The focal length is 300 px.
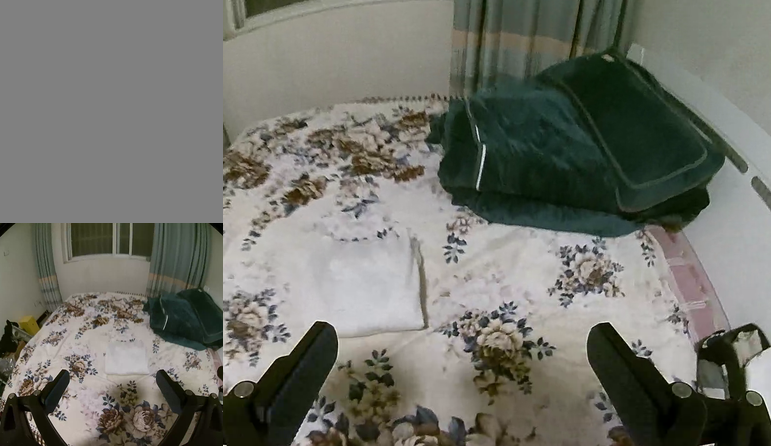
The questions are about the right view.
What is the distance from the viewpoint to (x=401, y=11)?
1.025 metres

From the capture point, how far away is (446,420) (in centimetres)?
41.1

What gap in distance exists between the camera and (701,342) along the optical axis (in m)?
0.566

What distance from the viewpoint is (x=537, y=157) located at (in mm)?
721

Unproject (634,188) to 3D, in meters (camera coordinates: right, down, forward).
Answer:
(0.339, -0.088, 0.690)

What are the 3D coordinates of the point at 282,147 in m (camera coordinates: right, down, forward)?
(-0.749, -0.289, 0.860)

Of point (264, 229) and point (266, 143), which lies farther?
point (266, 143)

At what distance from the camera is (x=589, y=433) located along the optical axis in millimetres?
421

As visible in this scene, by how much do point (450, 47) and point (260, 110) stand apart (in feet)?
3.467

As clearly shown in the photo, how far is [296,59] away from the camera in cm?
105.3

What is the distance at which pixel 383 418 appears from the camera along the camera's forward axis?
15.37 inches

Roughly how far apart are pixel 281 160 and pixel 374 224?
0.482 metres

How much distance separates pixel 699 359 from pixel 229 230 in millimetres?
1248

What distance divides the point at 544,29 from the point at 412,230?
1.038 metres

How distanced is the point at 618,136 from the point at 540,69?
0.712 m

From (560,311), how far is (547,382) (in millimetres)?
158

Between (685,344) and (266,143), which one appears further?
(266,143)

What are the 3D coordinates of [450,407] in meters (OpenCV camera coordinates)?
(-0.069, 0.301, 0.429)

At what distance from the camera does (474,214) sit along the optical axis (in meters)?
0.775

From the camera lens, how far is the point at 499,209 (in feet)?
2.502

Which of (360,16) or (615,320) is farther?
(360,16)
